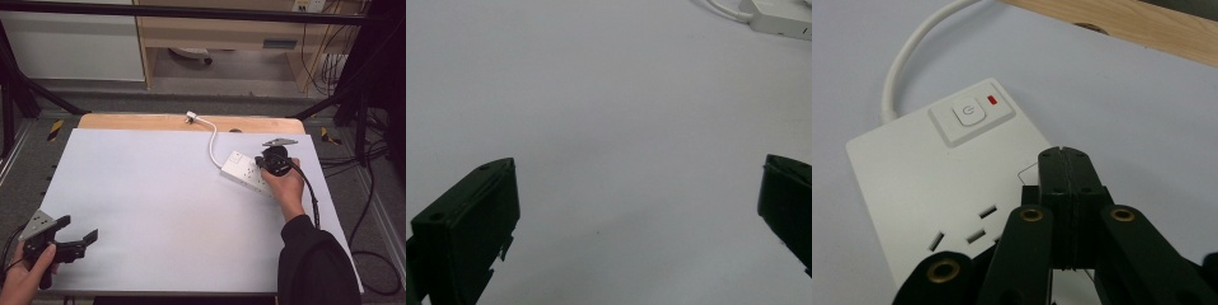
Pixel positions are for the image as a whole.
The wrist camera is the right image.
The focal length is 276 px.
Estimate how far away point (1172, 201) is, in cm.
14.6
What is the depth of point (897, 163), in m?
0.127
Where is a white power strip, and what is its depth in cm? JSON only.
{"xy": [928, 184], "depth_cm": 12.2}
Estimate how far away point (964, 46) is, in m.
0.206
